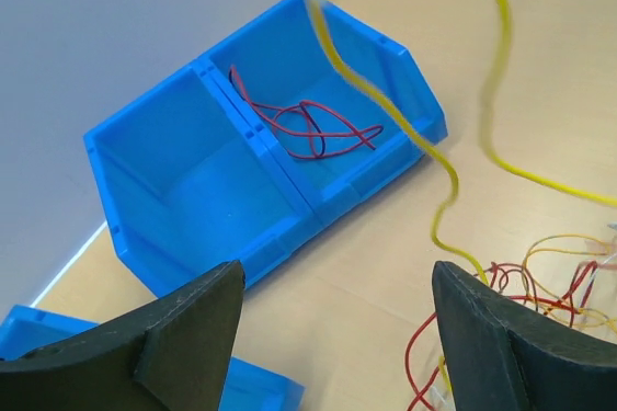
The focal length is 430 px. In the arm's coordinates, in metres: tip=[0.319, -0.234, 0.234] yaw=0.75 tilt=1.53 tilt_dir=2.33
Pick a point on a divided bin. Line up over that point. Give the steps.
Divided bin: at (203, 189)
Going straight down, the gripper lands at: (441, 408)
Gap right in the image ≈ -0.253 m
Gap up in the image ≈ 0.267 m
Image right, in the arm's axes = (cos(yaw), sin(yaw)) = (cos(0.75), sin(0.75)) = (0.732, 0.682)
Image up, in the arm's axes = (-sin(yaw), cos(yaw)) = (-0.682, 0.732)
Move = gap right × image right + gap up × image up = -0.253 × (0.732, 0.682) + 0.267 × (-0.682, 0.732) = (-0.367, 0.023) m
Target = tip + move = (0.319, -0.234) + (-0.367, 0.023) = (-0.048, -0.211) m
Length of the move = √((-0.367)² + 0.023²) = 0.368 m
Lined up to begin with (within 0.02 m)? 0.368 ≥ 0.02, so no
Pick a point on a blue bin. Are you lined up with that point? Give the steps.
Blue bin: at (274, 396)
Going straight down, the gripper lands at: (441, 408)
Gap right in the image ≈ -0.108 m
Gap up in the image ≈ 0.005 m
Image right, in the arm's axes = (cos(yaw), sin(yaw)) = (cos(0.75), sin(0.75)) = (0.732, 0.682)
Image up, in the arm's axes = (-sin(yaw), cos(yaw)) = (-0.682, 0.732)
Move = gap right × image right + gap up × image up = -0.108 × (0.732, 0.682) + 0.005 × (-0.682, 0.732) = (-0.082, -0.070) m
Target = tip + move = (0.319, -0.234) + (-0.082, -0.070) = (0.237, -0.304) m
Length of the move = √((-0.082)² + (-0.070)²) = 0.108 m
Lined up (within 0.02 m)? 0.108 ≥ 0.02, so no
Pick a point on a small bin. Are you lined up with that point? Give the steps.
Small bin: at (278, 59)
Going straight down, the gripper lands at: (441, 408)
Gap right in the image ≈ -0.134 m
Gap up in the image ≈ 0.391 m
Image right, in the arm's axes = (cos(yaw), sin(yaw)) = (cos(0.75), sin(0.75)) = (0.732, 0.682)
Image up, in the arm's axes = (-sin(yaw), cos(yaw)) = (-0.682, 0.732)
Move = gap right × image right + gap up × image up = -0.134 × (0.732, 0.682) + 0.391 × (-0.682, 0.732) = (-0.365, 0.195) m
Target = tip + move = (0.319, -0.234) + (-0.365, 0.195) = (-0.046, -0.039) m
Length of the move = √((-0.365)² + 0.195²) = 0.414 m
Lined up (within 0.02 m)? 0.414 ≥ 0.02, so no
